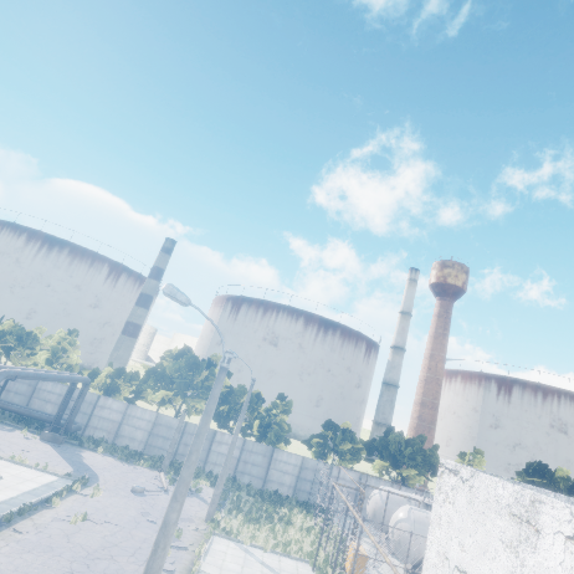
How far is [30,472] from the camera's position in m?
25.8

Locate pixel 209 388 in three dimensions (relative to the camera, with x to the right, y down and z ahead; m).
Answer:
(-7.54, 10.13, 41.03)

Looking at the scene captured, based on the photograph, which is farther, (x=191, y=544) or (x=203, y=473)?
(x=203, y=473)

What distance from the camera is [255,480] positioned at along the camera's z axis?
3845cm

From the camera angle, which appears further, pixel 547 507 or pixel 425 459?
pixel 425 459

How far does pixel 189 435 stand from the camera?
39.2 m

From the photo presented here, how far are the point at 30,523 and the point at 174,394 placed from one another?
23.2 m

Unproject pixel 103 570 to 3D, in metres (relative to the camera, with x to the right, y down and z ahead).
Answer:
(-7.25, 11.39, 17.20)

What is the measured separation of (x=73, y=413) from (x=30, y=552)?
63.1 feet

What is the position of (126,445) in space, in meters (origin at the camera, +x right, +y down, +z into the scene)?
(-14.70, 14.69, 38.95)

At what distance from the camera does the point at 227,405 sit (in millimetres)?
45307

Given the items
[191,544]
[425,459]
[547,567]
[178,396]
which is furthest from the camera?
[178,396]

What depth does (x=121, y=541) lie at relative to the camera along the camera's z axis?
2020cm

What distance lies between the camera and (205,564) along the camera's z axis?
2001 cm

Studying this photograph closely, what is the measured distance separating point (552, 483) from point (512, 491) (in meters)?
40.0

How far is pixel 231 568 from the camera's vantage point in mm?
20551

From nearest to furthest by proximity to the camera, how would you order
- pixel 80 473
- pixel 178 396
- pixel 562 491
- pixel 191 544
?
pixel 191 544, pixel 80 473, pixel 562 491, pixel 178 396

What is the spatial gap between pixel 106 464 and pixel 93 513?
10540 mm

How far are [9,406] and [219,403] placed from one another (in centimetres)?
1800

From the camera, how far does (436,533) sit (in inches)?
316

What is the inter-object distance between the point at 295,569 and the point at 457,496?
18.9 m

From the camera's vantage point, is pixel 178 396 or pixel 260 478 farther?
pixel 178 396

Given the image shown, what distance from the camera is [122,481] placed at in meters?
29.2
